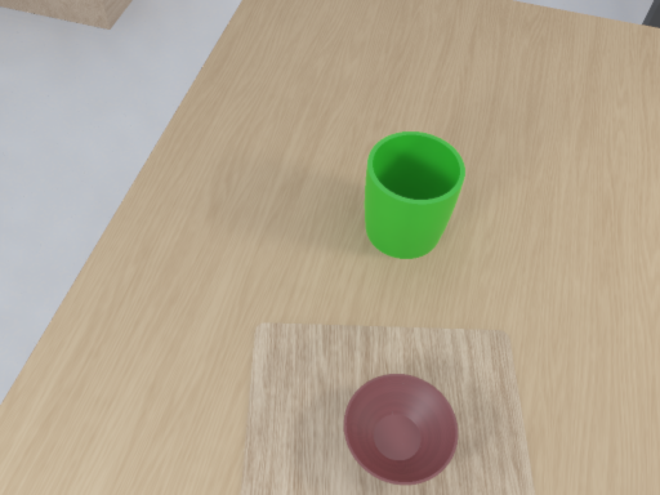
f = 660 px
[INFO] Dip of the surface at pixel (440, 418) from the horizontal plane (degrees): 45
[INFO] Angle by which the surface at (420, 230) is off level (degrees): 87
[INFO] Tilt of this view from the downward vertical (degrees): 36
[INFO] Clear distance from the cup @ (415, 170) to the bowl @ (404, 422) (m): 0.14
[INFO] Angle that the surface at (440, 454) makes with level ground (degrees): 46
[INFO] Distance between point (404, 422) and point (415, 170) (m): 0.26
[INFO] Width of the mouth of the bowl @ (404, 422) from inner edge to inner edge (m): 0.09
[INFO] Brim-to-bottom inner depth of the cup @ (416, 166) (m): 0.09
